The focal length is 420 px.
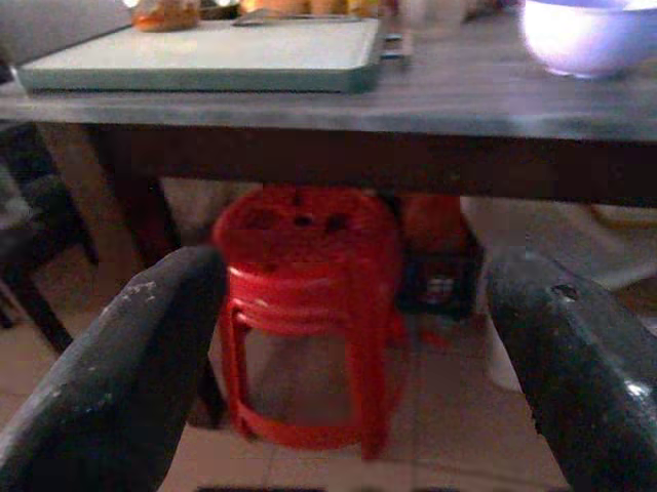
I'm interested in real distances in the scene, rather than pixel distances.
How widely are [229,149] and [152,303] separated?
0.318m

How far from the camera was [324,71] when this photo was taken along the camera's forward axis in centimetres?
34.1

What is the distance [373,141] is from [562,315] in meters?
0.287

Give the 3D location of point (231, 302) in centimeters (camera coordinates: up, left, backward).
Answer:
(-8.0, 14.0, -56.2)

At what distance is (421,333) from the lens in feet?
3.192

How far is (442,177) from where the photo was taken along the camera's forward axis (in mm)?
364

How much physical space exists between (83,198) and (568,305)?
19.62 inches

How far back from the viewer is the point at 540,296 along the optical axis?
76mm

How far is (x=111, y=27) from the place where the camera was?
527 millimetres

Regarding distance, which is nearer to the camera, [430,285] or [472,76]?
[472,76]

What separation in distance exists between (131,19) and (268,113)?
0.334m

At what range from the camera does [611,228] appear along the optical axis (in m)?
0.846

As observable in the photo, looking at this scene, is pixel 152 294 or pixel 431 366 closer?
pixel 152 294

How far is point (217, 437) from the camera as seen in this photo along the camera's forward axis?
0.797 m

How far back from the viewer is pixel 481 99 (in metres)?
0.345

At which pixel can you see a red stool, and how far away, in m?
[309, 306], 0.532 m

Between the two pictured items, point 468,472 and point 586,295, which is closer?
point 586,295

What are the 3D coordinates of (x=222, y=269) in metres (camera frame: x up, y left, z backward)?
(-0.006, 0.026, -0.096)
